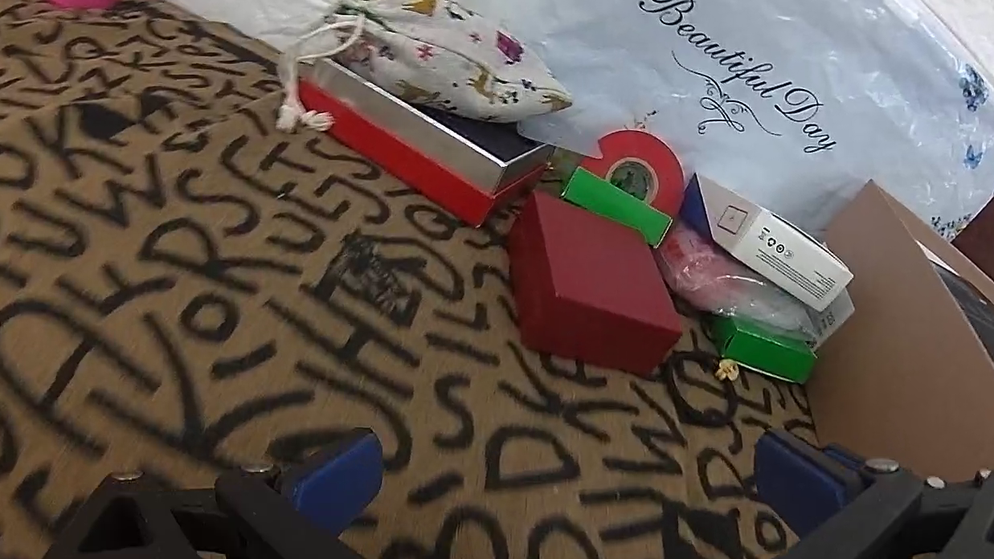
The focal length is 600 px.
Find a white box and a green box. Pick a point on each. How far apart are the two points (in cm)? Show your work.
White box: pixel (775, 247), depth ≈ 31.6 cm
Green box: pixel (615, 203), depth ≈ 32.8 cm
Difference across the image ≈ 9.2 cm
Depth difference = 32.8 − 31.6 = 1.2 cm
Total distance = √(difference across the image² + depth difference²) = √(9.2² + 1.2²) = 9.3 cm
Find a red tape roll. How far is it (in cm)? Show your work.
Pixel: (643, 163)
Opposite edges: (598, 140), (684, 188)
Span in the image = √((684 − 598)² + (188 − 140)²) = 98 px
True span ≈ 6.6 cm
Depth = focal length × true span ÷ span in the image = 600 × 6.6 ÷ 98 = 40.4 cm
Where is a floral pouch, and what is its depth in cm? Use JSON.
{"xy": [447, 55], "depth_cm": 29.5}
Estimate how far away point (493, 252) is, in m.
0.297
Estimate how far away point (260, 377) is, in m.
0.180
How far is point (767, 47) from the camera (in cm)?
35.9
